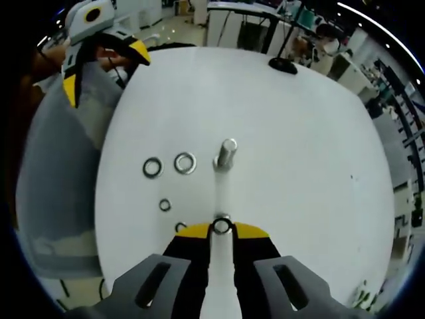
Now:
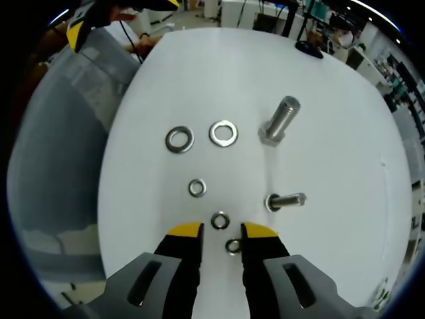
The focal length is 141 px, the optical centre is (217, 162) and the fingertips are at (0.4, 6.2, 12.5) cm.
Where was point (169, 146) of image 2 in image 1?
[145, 173]
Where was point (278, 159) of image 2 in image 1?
[229, 183]
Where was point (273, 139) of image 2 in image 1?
[224, 168]
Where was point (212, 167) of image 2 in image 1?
[176, 189]
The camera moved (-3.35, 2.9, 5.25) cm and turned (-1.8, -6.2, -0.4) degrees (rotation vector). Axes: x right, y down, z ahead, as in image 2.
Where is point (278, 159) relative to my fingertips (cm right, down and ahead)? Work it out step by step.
Same point in image 1: (229, 183)
Lens distortion: too large to triangulate
Estimated depth ≈ 15.7 cm
Right of the camera ≈ 7.3 cm
Down from the camera ≈ -0.3 cm
From the fingertips = (right, down, depth) − fingertips = (7.3, -0.3, 15.7) − (0.4, 6.2, 12.5) = (6.9, -6.5, 3.2) cm
Between the fingers? no
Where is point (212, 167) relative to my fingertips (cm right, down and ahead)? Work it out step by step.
Same point in image 1: (176, 189)
Lens distortion: too large to triangulate
Estimated depth ≈ 15.4 cm
Right of the camera = (x − centre x) × depth ÷ focal length = (212 − 217) × 15.4 ÷ 141 = -0.5 cm
Down from the camera = (y − centre y) × depth ÷ focal length = (167 − 162) × 15.4 ÷ 141 = 0.5 cm
From the fingertips = (right, down, depth) − fingertips = (-0.5, 0.5, 15.4) − (0.4, 6.2, 12.5) = (-0.9, -5.7, 2.9) cm
Between the fingers? no
